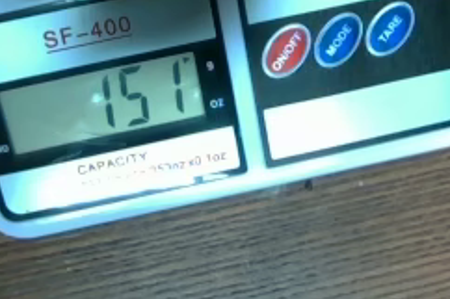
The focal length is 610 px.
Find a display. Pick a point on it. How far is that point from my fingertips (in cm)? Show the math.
Where the fingertips would meet: at (182, 294), depth ≈ 9.5 cm
Display: at (131, 97), depth ≈ 16.0 cm
Ahead = object depth - fingertip depth = 16.0 - 9.5 = 6.5 cm
Right of the fingertips ≈ -1.4 cm
Down from the fingertips ≈ -2.9 cm
Straight-line distance = sqrt(ahead^2 + right^2 + down^2) = sqrt(6.5^2 + (-1.4)^2 + (-2.9)^2) = 7.3 cm
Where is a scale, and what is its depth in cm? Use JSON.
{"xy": [175, 73], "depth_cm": 16.0}
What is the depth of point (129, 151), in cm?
16.4
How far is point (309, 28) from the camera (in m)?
0.160
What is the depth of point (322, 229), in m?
0.188
